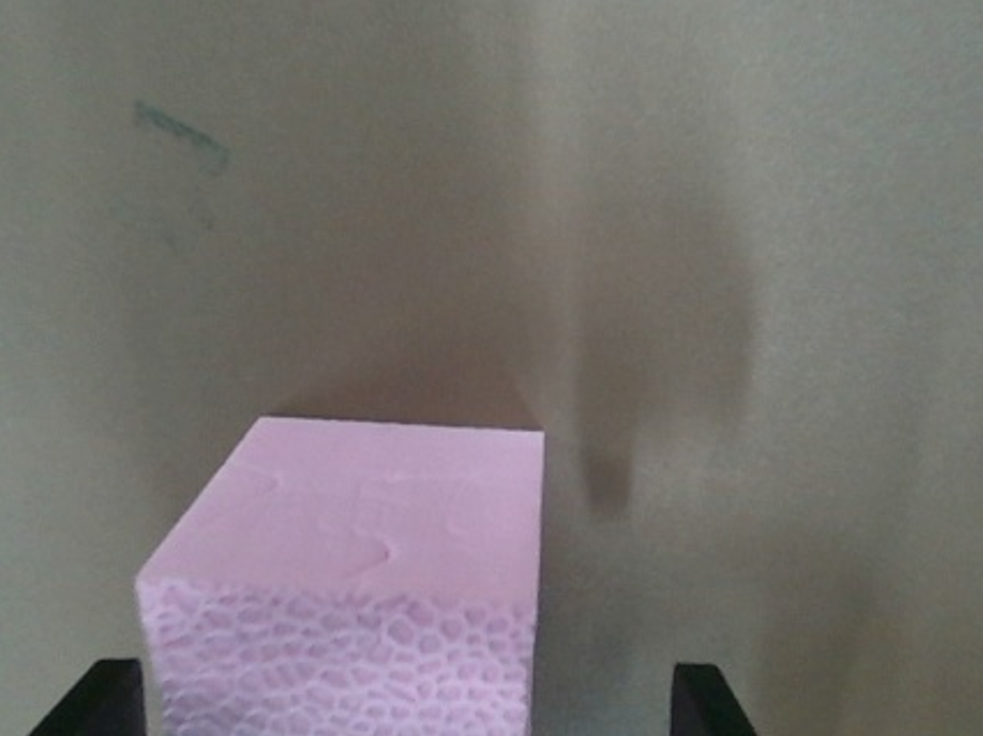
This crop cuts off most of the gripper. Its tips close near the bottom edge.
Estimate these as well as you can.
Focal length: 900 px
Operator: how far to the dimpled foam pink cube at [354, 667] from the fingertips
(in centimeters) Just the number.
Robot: 3.7
